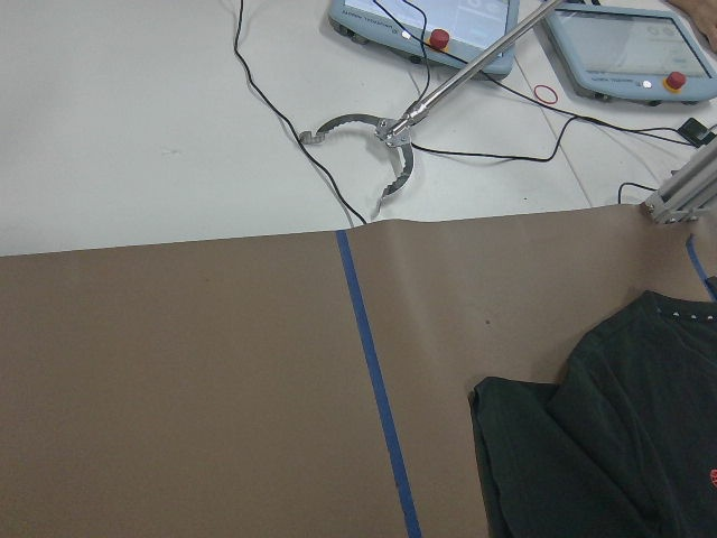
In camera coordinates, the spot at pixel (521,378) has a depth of 18.6 in.
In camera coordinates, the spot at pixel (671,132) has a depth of 34.0 in.
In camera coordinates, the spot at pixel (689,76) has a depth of 35.4 in.
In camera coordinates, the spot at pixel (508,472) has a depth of 16.7 in.
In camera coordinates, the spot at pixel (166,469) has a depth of 14.9 in.
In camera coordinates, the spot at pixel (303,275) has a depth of 18.7 in.
